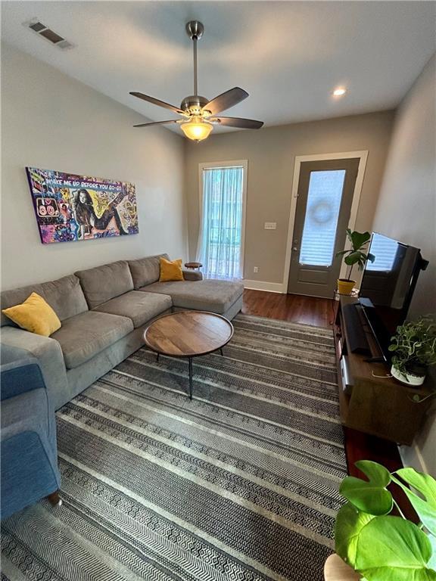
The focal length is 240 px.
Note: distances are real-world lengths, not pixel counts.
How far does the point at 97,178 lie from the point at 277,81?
2252mm

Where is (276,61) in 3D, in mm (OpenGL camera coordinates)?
(533, 2081, -2160)

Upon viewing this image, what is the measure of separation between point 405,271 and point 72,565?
2296mm

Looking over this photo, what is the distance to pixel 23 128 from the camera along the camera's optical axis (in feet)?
6.88

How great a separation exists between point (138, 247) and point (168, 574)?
3.40 meters

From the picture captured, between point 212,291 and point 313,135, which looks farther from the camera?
point 313,135

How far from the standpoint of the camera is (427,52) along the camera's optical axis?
1995mm

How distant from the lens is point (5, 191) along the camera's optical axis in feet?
6.64

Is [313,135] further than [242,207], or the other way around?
[242,207]

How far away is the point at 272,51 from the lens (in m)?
2.02

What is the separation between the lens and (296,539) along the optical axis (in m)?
1.12

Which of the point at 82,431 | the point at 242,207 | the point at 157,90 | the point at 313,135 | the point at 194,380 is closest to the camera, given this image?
the point at 82,431

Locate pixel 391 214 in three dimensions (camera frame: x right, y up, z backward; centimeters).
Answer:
(197, 86, -269)

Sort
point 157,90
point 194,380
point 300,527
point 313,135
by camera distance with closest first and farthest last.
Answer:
1. point 300,527
2. point 194,380
3. point 157,90
4. point 313,135

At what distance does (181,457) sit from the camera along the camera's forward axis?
149 cm

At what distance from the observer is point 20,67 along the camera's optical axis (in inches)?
79.4

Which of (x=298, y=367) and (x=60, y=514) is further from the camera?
(x=298, y=367)

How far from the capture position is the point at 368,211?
11.7ft

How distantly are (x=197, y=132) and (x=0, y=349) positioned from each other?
2160 mm

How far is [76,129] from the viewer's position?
2.55 metres

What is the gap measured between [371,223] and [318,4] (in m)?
2.76

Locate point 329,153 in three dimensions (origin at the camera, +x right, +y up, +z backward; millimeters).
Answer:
(1671, 2056, -3557)

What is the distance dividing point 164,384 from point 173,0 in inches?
110
